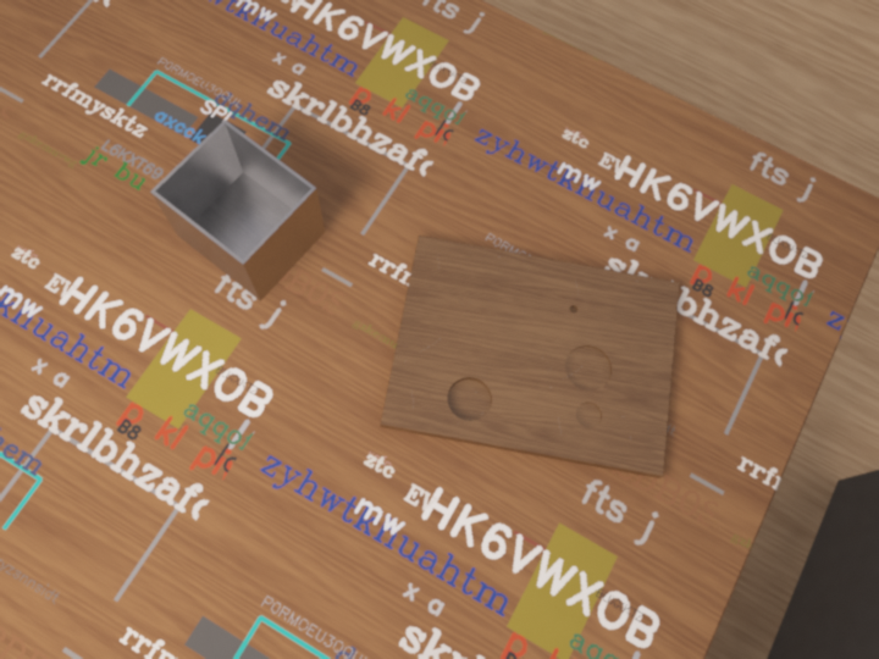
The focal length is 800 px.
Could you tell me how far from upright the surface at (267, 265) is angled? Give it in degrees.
0
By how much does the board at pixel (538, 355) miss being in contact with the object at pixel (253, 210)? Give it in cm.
8
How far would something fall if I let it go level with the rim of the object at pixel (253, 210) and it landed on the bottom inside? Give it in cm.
7
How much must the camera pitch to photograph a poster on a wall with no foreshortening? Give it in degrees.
71
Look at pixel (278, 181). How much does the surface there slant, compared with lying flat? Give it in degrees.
90
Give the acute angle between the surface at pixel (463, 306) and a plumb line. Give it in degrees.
90
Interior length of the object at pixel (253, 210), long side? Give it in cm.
8
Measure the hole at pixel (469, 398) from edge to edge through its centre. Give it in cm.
3
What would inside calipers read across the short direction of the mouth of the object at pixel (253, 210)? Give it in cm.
7
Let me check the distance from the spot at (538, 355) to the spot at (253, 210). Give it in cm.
26
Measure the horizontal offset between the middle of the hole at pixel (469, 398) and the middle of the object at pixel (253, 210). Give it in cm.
22
